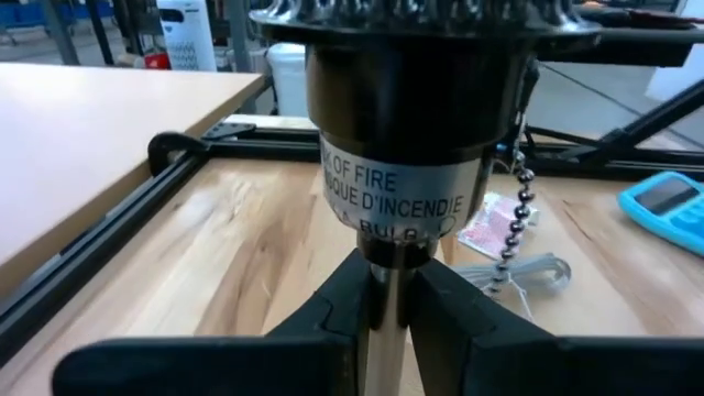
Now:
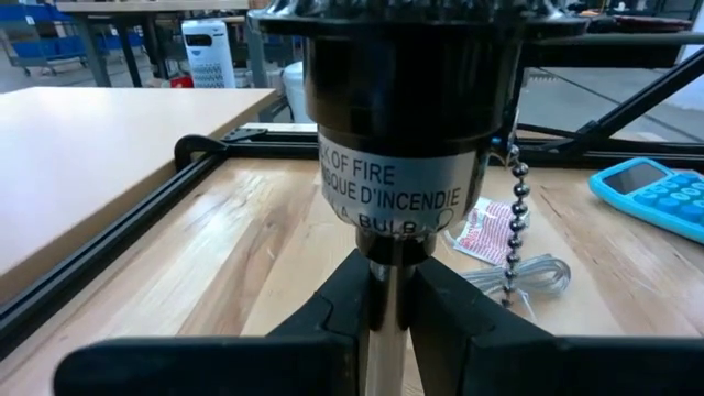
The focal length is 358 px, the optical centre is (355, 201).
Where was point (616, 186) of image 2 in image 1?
[649, 206]
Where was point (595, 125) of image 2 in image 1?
[622, 134]
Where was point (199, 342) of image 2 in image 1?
on the gripper
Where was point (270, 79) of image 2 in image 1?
[253, 59]
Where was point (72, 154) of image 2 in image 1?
[26, 149]
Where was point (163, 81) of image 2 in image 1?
[136, 58]
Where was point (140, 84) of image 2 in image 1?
[111, 60]
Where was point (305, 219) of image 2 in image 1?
[305, 240]
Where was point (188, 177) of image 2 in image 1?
[167, 183]
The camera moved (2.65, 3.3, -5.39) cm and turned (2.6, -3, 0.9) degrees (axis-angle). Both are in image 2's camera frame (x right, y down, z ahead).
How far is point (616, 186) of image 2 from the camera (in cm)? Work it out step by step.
In image 1: (649, 206)
Lens distortion: small
With the camera's turn undone = (649, 206) rotated by (-2.6, 3, -0.9) degrees = (682, 218)
Parallax in x = 682 − 616 = 66 px
Pixels from centre = 682 − 355 = 327 px
Depth = (focal length × move right − pixels from centre × move ahead) ÷ parallax = (358 × 2.65 − 327 × (-5.39)) ÷ 66 = (948.7 − (-1762.53)) ÷ 66 = 2711.23 ÷ 66 = 41.1 cm
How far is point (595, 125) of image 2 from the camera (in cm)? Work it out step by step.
In image 1: (622, 134)
Lens distortion: small
With the camera's turn undone = (622, 134) rotated by (-2.6, 3, -0.9) degrees = (649, 144)
Parallax in x = 649 − 595 = 54 px
Pixels from centre = 649 − 355 = 294 px
Depth = (focal length × move right − pixels from centre × move ahead) ÷ parallax = (358 × 2.65 − 294 × (-5.39)) ÷ 54 = (948.7 − (-1584.66)) ÷ 54 = 2533.36 ÷ 54 = 46.9 cm
